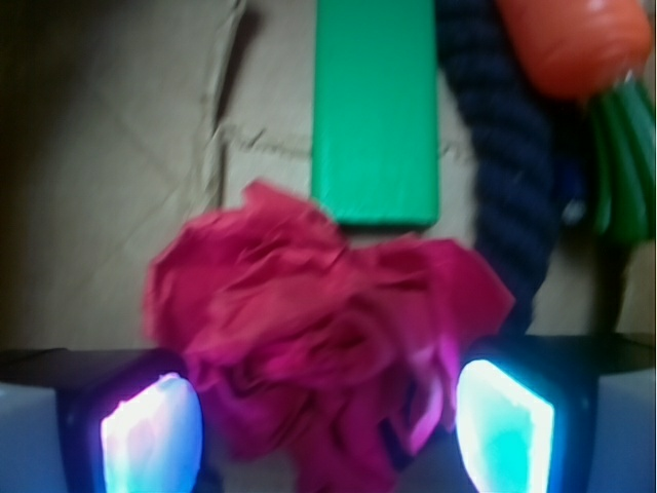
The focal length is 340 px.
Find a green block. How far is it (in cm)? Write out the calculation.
Pixel: (376, 114)
Edge pixels: (313, 113), (437, 113)
Size in the image = 437 - 313 = 124 px
Physical size: about 2.9 cm
Distance from the camera = focal length * physical size / size in the image = 340 * 2.9 / 124 = 8.0 cm
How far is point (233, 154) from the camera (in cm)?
9.5
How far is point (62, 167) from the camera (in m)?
0.10
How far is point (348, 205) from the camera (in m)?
0.08
